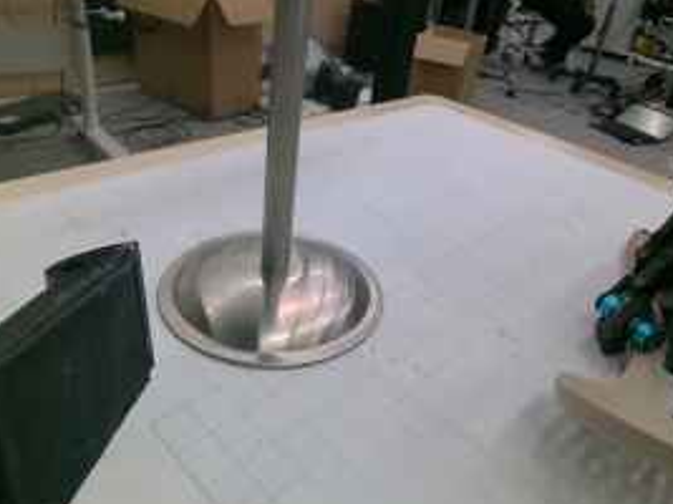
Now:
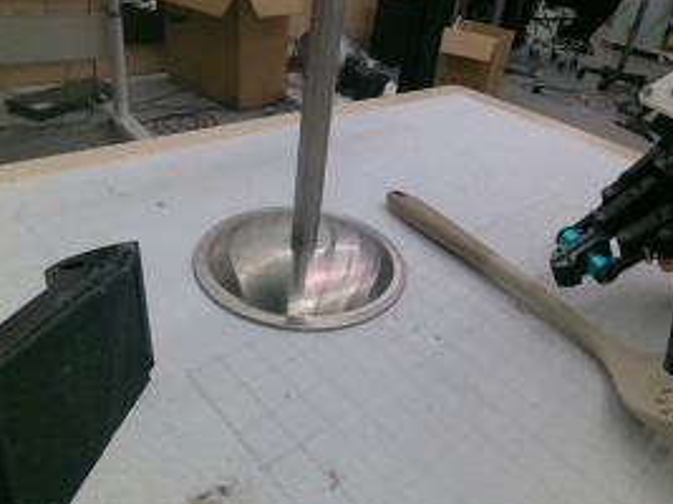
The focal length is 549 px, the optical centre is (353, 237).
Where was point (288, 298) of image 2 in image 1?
[259, 333]
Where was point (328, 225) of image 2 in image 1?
[301, 250]
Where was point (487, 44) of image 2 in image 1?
[460, 49]
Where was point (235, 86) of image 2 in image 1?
[208, 96]
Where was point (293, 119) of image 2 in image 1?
[263, 137]
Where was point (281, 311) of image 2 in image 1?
[251, 347]
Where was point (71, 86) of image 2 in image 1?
[39, 99]
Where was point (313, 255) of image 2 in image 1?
[285, 284]
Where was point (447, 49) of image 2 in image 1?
[420, 54]
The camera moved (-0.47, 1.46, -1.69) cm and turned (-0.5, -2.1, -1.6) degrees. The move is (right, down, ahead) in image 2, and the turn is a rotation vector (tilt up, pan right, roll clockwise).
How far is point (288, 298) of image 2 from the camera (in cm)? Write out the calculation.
Same point in image 1: (259, 333)
Lens distortion: small
Corrected for the turn = (259, 333) rotated by (0.5, 2.1, 1.6) degrees = (277, 325)
Shift in y = 325 − 298 = 27 px
Pixels from centre = 325 − 237 = 88 px
Depth = (focal length × move down − pixels from centre × move ahead) / shift = (549 × 1.46 − 88 × (-1.69)) / 27 = (801.54 − (-148.72)) / 27 = 950.26 / 27 = 35.2 cm
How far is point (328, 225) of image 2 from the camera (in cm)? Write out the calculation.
Same point in image 1: (301, 250)
Lens distortion: small
Corrected for the turn = (301, 250) rotated by (0.5, 2.1, 1.6) degrees = (321, 244)
Shift in y = 244 − 225 = 19 px
Pixels from centre = 244 − 237 = 7 px
Depth = (focal length × move down − pixels from centre × move ahead) / shift = (549 × 1.46 − 7 × (-1.69)) / 19 = (801.54 − (-11.83)) / 19 = 813.37 / 19 = 42.8 cm
